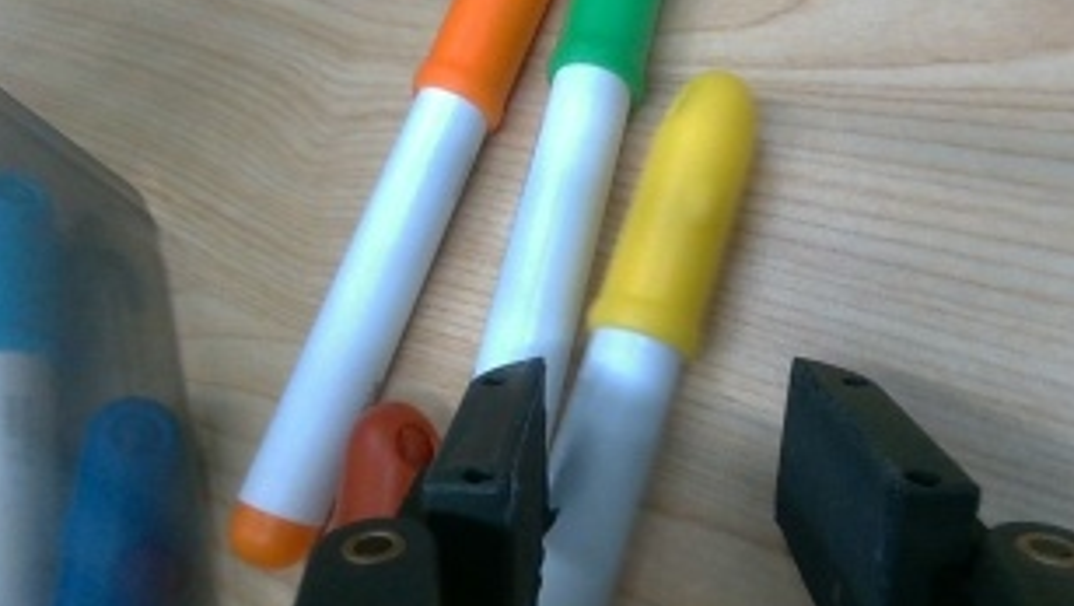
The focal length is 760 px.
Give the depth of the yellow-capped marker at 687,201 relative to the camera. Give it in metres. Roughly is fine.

0.12 m

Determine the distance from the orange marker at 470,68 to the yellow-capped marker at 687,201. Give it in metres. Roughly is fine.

0.05 m

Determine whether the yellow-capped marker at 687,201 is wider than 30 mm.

no

